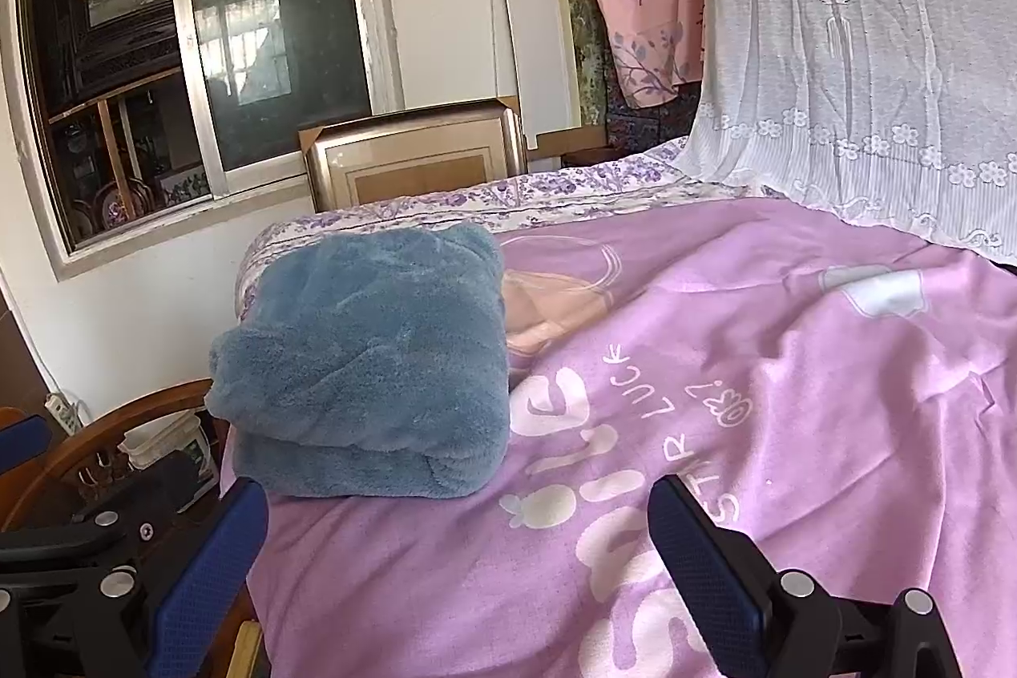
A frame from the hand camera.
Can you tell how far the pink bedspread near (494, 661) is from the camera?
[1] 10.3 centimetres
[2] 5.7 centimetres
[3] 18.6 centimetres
[3] 18.6 centimetres
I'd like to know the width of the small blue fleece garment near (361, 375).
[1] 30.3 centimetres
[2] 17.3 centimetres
[2] 17.3 centimetres
